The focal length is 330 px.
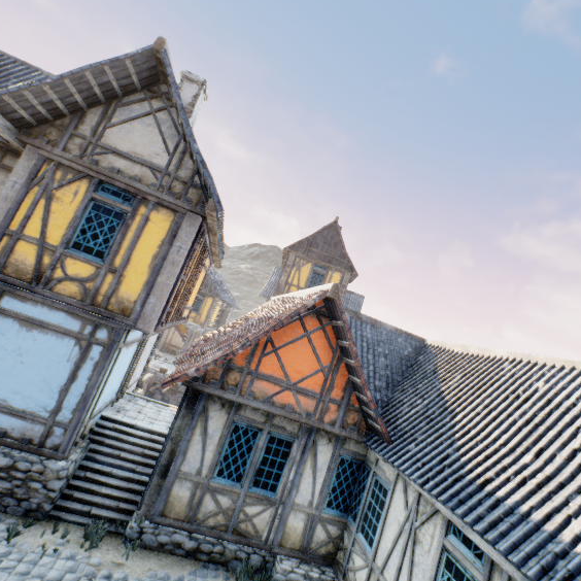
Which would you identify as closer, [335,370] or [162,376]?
[335,370]

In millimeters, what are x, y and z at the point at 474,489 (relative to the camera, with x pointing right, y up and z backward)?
(2785, -3000, -5055)

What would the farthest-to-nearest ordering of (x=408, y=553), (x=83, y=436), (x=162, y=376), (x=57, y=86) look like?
(x=162, y=376) > (x=83, y=436) > (x=57, y=86) > (x=408, y=553)

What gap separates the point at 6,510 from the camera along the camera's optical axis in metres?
6.73

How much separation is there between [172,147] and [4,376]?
6151 mm

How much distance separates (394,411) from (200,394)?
4694mm

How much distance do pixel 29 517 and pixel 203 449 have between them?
3.24m

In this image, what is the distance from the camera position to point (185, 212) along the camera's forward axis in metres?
7.98

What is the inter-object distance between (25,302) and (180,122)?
512 cm

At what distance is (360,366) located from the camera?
7123 mm

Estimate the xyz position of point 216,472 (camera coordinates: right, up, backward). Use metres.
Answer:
(-1.63, -4.04, -7.61)

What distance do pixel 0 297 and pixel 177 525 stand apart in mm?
6119

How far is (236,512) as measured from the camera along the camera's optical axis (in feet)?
25.0

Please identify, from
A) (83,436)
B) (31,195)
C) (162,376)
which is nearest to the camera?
(31,195)

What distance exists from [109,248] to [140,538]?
605cm

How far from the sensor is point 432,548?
5560 mm

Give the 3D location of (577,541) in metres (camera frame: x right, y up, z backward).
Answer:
(3.27, -2.84, -3.80)

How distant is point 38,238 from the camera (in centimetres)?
738

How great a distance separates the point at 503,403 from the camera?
6501 mm

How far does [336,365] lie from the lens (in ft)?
25.4

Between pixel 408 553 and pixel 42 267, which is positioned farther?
pixel 42 267

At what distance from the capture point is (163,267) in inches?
310

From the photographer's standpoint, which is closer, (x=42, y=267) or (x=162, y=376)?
(x=42, y=267)
